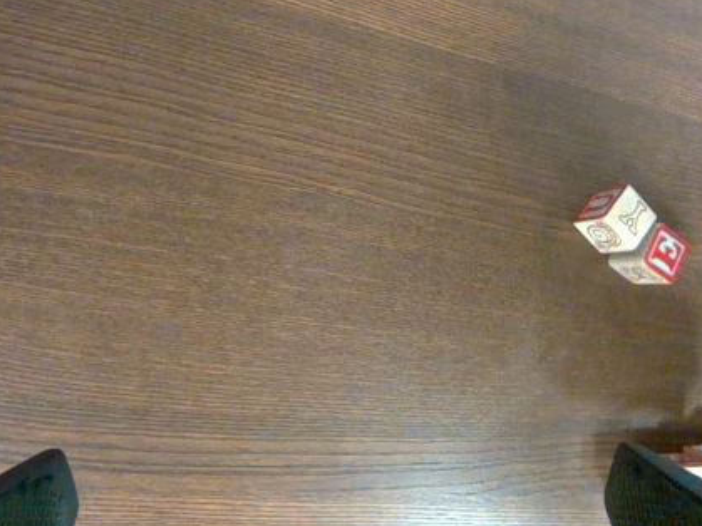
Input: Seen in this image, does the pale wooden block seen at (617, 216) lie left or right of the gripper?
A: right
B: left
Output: A
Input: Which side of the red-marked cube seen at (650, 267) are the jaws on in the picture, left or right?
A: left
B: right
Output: A
